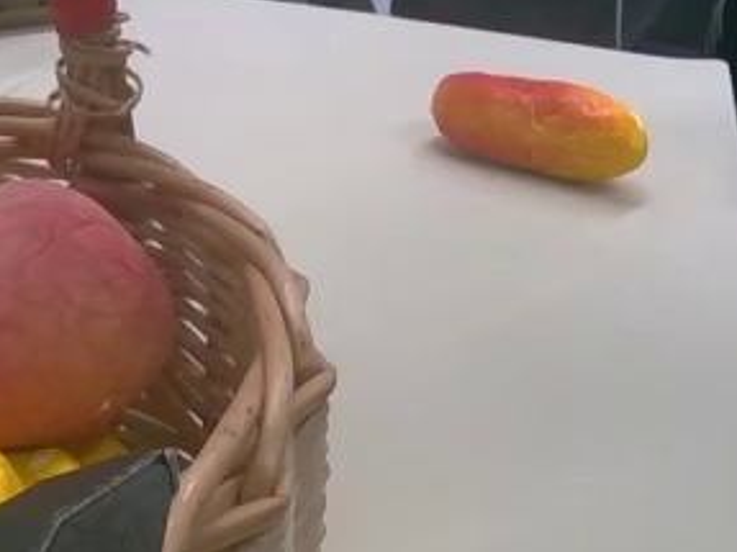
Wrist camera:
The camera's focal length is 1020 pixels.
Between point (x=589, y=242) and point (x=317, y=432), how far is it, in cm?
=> about 30.7 centimeters
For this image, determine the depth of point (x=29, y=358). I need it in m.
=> about 0.204 meters
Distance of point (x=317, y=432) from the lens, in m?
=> about 0.172 meters
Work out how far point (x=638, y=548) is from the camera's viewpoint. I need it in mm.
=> about 280 millimeters
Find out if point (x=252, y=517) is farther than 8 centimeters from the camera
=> yes
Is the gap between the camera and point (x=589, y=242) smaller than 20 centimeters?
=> no
